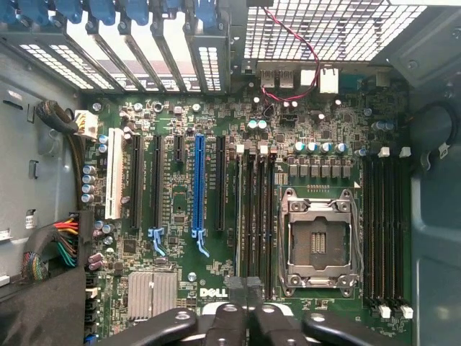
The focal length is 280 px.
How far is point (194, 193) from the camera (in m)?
0.27
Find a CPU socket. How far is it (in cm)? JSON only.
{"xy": [319, 238], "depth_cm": 27.5}
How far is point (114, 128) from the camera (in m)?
0.28
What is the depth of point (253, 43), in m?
0.22
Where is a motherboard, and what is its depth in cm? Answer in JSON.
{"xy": [212, 190], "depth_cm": 28.0}
